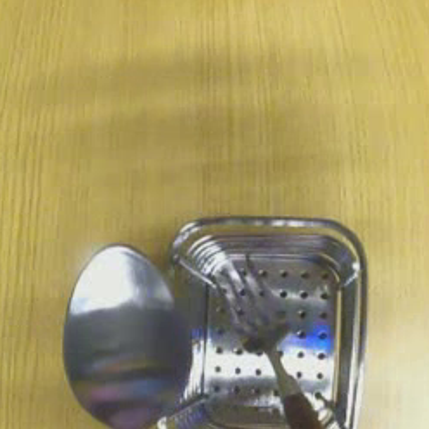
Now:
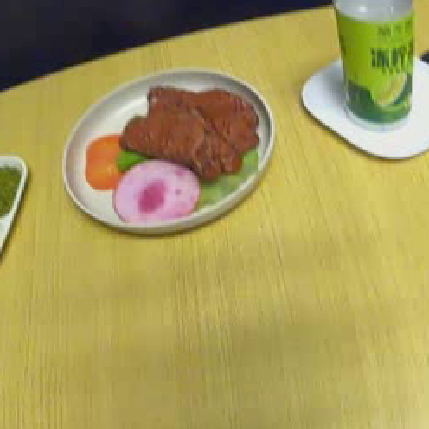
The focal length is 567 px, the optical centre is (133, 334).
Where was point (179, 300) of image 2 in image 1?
[205, 43]
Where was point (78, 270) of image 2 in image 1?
[79, 7]
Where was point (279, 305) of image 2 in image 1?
[333, 61]
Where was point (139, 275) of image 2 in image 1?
[156, 14]
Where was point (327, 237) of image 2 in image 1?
[397, 2]
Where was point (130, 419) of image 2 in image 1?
[127, 177]
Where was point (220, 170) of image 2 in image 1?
out of view
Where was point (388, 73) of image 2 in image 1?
out of view
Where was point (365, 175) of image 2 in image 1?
out of view
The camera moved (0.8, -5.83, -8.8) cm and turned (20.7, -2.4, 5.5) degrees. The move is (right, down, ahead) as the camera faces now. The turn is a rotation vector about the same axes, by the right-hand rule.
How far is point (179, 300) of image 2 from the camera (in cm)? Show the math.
In image 1: (205, 43)
Lens distortion: too large to triangulate
Estimated depth ≈ 44.7 cm
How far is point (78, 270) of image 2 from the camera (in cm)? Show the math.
In image 1: (79, 7)
Lens distortion: too large to triangulate
Estimated depth ≈ 49.7 cm
